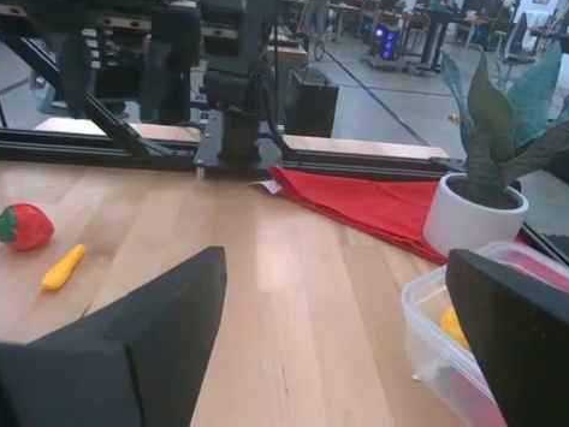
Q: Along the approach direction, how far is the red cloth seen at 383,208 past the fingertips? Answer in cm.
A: It's 39.8cm.
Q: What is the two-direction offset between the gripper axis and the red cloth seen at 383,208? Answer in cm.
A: Move the gripper 10.9cm right and 13.3cm down.
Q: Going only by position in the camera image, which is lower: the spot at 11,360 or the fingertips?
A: The spot at 11,360 is lower in the camera image.
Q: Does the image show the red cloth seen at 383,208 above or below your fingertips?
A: In the image, the red cloth seen at 383,208 is above the fingertips.
